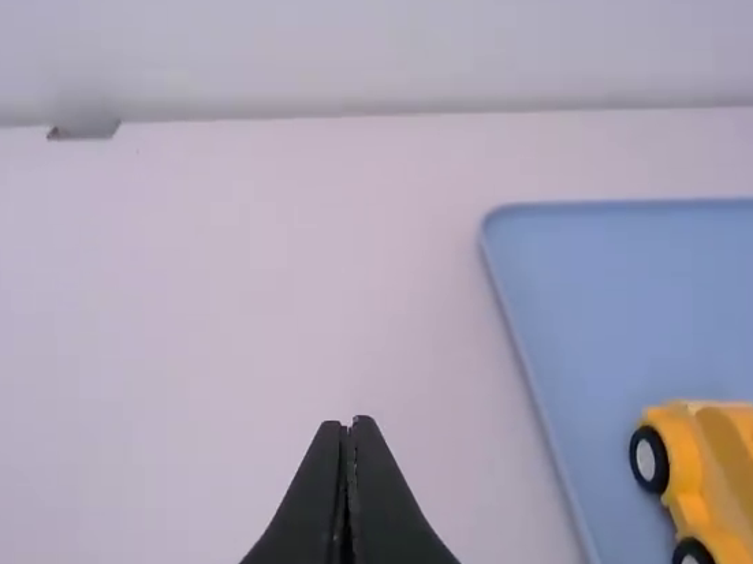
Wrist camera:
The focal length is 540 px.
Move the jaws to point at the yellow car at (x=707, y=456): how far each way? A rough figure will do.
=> Right: 145 mm, down: 94 mm
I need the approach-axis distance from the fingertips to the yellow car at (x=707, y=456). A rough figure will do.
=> About 86 mm
